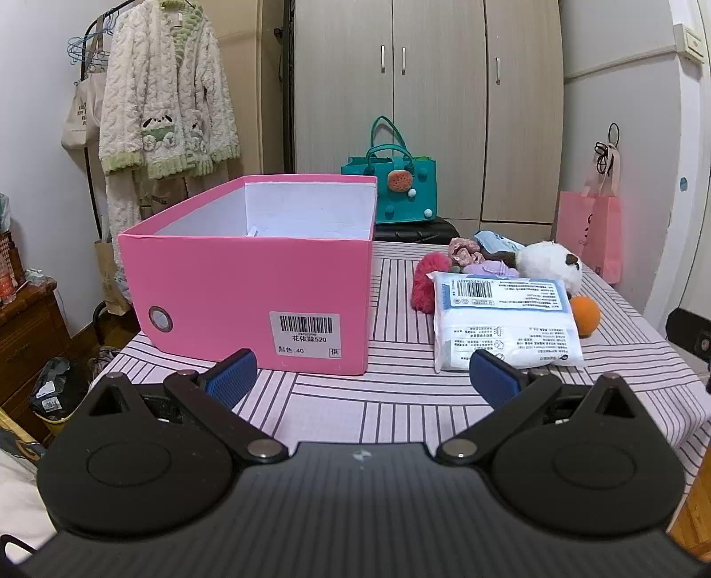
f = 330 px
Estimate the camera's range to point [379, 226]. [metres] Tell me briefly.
The z-distance from the camera to point [379, 226] is 1.057 m.
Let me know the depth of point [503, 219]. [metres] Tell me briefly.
Point [503, 219] is at a depth of 1.230 m.
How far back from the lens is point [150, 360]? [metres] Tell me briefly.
From where the picture was taken, point [150, 360] is about 0.252 m away.
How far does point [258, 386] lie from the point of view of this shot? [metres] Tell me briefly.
Seen from the camera, point [258, 386] lies at a depth of 0.237 m.
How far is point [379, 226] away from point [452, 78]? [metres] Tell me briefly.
Point [379, 226] and point [452, 78] are 0.611 m apart.
